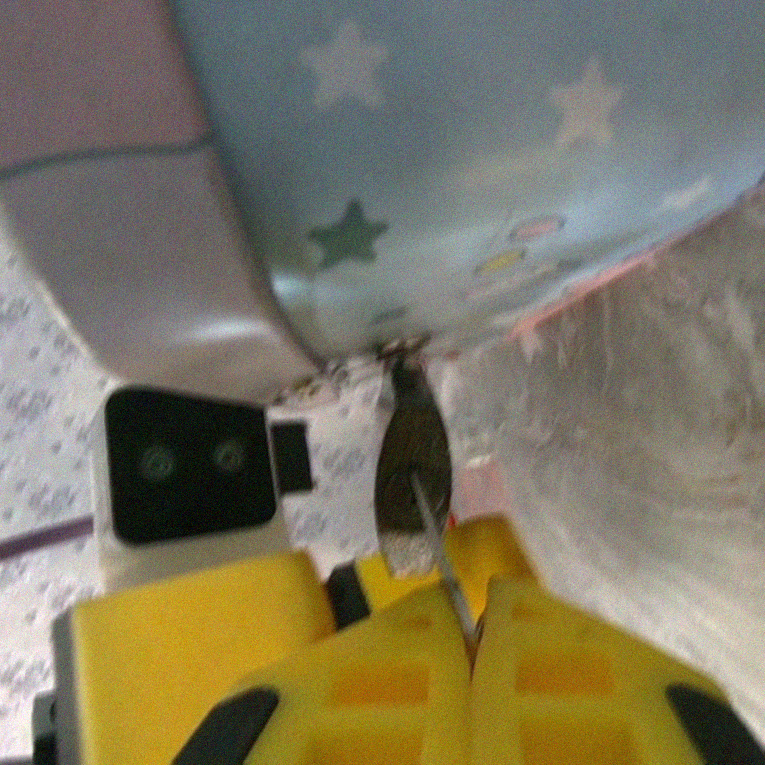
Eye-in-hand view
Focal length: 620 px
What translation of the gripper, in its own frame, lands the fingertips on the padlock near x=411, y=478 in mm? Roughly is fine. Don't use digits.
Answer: Ten millimetres left, twelve millimetres up, nineteen millimetres forward.
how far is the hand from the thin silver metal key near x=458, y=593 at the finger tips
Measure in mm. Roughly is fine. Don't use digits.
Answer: Nine millimetres.
